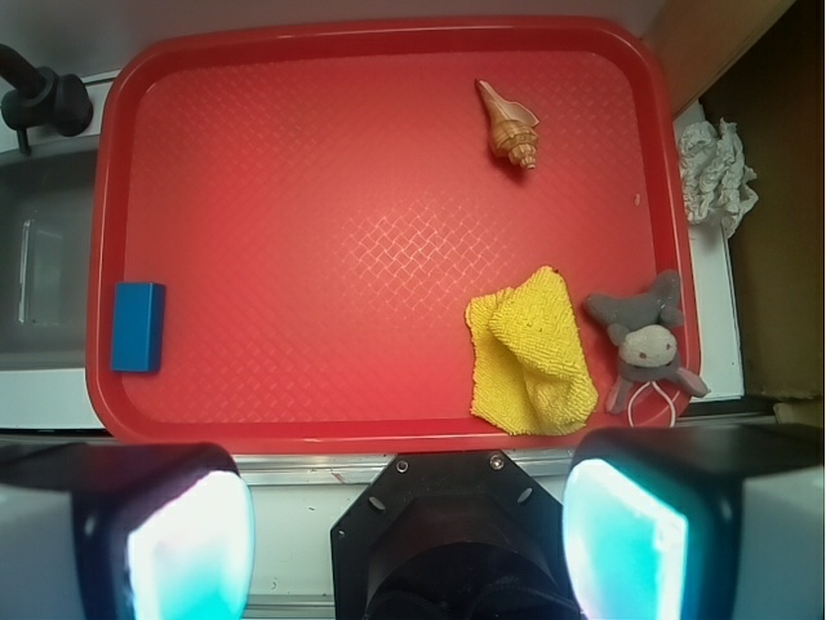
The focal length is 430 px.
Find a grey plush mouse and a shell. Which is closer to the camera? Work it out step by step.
Grey plush mouse: at (643, 340), depth: about 24.7 cm
Shell: at (507, 125), depth: about 28.1 cm
Comparison: 24.7 < 28.1
Answer: grey plush mouse
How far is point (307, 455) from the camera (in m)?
0.281
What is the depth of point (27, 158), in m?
0.318
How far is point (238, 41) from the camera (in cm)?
30.6
